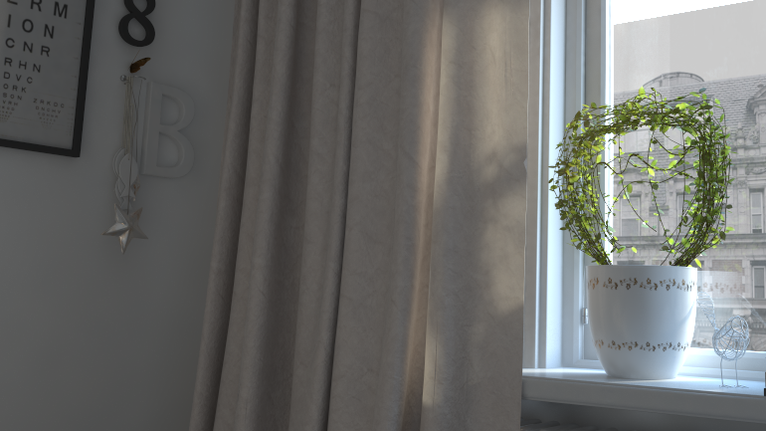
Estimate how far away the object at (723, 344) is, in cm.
158.3
